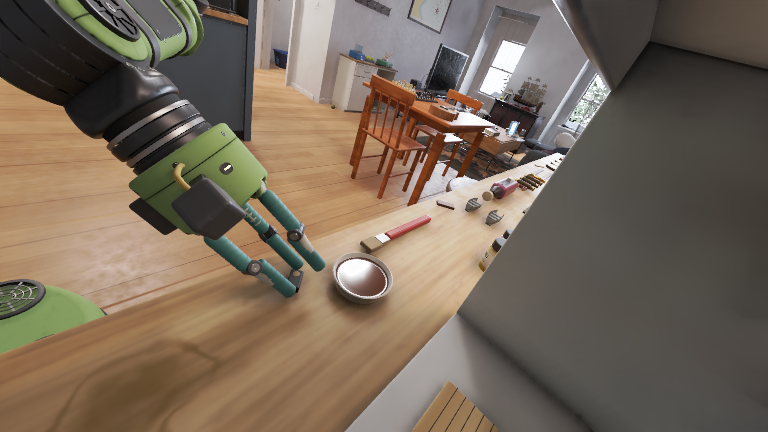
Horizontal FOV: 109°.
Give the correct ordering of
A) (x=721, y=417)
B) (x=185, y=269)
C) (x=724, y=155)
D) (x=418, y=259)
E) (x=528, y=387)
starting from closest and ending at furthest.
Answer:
(x=724, y=155) → (x=721, y=417) → (x=528, y=387) → (x=418, y=259) → (x=185, y=269)

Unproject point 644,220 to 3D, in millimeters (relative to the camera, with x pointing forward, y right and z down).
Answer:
(202, 189, 3)

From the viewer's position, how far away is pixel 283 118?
3.182m

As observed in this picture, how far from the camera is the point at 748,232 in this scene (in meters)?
0.172

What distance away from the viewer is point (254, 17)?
6.446ft

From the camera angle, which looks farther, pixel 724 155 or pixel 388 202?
pixel 388 202

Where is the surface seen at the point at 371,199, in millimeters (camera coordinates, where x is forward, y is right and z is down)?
(2270, -102, -135)

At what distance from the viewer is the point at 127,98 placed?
17.3 cm

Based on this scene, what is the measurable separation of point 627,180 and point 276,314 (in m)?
0.313

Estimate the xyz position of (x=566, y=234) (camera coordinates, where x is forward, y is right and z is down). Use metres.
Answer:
(0.236, 0.155, 0.016)

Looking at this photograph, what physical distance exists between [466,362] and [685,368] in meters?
0.163

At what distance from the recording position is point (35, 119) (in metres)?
1.794

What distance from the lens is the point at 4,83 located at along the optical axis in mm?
2027

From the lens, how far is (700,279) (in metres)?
0.190

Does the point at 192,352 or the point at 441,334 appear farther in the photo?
the point at 441,334

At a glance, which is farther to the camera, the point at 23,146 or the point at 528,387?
the point at 23,146

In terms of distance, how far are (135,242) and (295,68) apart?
3861mm

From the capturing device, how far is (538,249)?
0.831 ft

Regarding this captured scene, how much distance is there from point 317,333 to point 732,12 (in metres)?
0.318

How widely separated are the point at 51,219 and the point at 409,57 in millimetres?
5092

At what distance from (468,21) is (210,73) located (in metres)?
5.507

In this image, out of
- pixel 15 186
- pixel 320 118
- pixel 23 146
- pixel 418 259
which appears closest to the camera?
pixel 418 259

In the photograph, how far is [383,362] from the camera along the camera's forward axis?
260 millimetres
